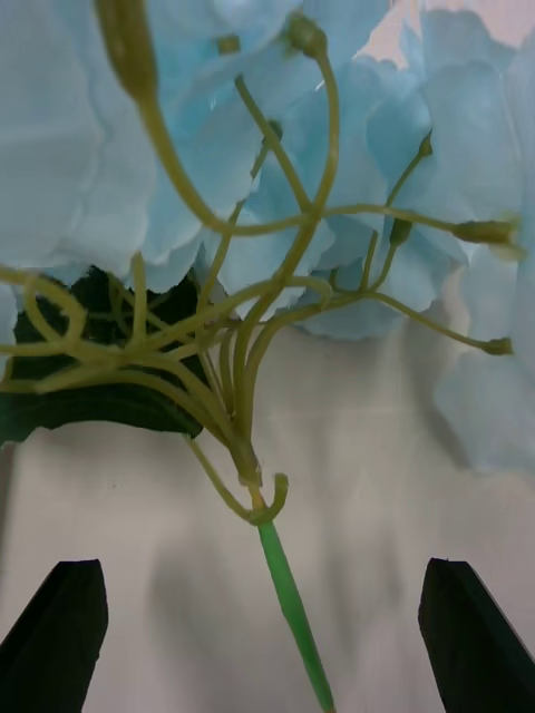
what is distance of the surface at (191, 604) to the camera
A) 13 centimeters
B) 19 centimeters
A)
Distance from the surface at (127, 675) to the surface at (292, 593)?
A) 3 centimeters
B) 21 centimeters
C) 11 centimeters
D) 6 centimeters
D)
Compute the depth of the surface at (343, 394) in camera coordinates.
A) 12 centimeters
B) 18 centimeters
A)
At what distance from the camera does the surface at (489, 271) appear?
A) 5 centimeters
B) 8 centimeters
C) 12 centimeters
D) 3 centimeters
C)
What depth does the camera see the surface at (292, 593) at?
A) 12 centimeters
B) 26 centimeters
A)
Next, the distance between the surface at (489, 271) and the surface at (21, 604).
A) 17 centimeters
B) 36 centimeters
A)
what's the real distance the surface at (468, 334) to the surface at (191, 604)
A) 6 centimeters
B) 11 centimeters
C) 34 centimeters
D) 19 centimeters
B)
At what distance from the camera does the surface at (127, 675) appear?
A) 13 centimeters
B) 9 centimeters
C) 19 centimeters
A)
